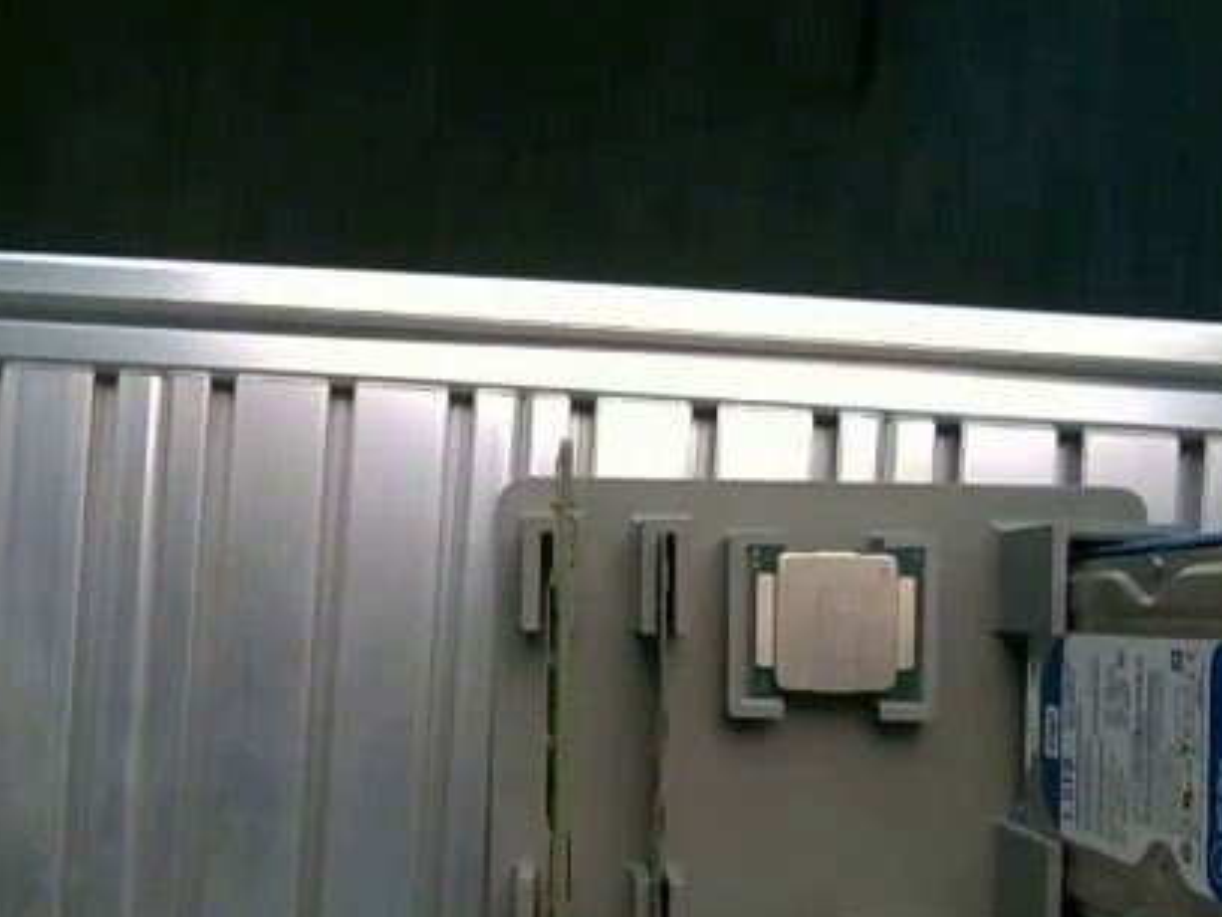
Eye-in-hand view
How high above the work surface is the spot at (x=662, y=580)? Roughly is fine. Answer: Measured up from the work surface, the spot at (x=662, y=580) is at 31 millimetres.
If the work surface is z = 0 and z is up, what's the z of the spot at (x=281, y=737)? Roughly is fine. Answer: The spot at (x=281, y=737) is 0 millimetres above the work surface.
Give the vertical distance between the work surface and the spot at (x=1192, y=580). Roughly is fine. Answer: Relative to the work surface, the height of the spot at (x=1192, y=580) is 98 millimetres.
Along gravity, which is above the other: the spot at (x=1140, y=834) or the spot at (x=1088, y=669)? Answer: The one that's higher is the spot at (x=1140, y=834).
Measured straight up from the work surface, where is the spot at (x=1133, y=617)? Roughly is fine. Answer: The spot at (x=1133, y=617) is 72 millimetres above the work surface.
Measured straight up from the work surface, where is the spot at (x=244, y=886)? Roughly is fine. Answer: Relative to the work surface, the height of the spot at (x=244, y=886) is 0 millimetres.
